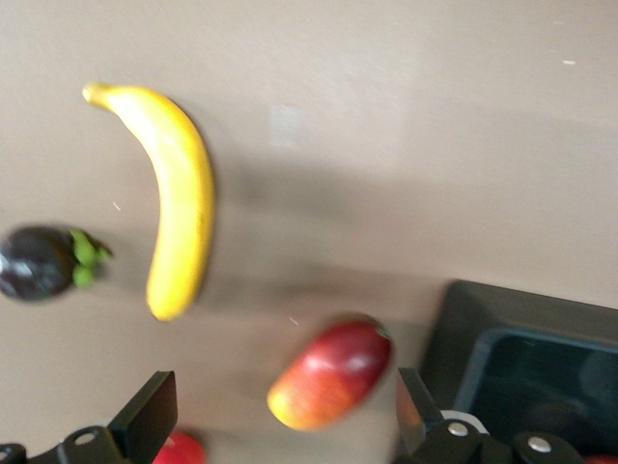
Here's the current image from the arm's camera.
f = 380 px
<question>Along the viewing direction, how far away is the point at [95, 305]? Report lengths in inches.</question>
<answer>Roughly 13.3in.</answer>
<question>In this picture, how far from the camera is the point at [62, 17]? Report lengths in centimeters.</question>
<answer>I'd estimate 27.3cm.</answer>
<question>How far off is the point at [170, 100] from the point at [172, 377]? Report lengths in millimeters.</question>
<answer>It comes to 219mm.</answer>
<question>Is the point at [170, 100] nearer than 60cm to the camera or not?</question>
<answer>yes</answer>
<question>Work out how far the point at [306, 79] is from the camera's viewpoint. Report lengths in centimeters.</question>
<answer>28.0cm, roughly.</answer>
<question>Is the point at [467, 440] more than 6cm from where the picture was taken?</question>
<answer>yes</answer>
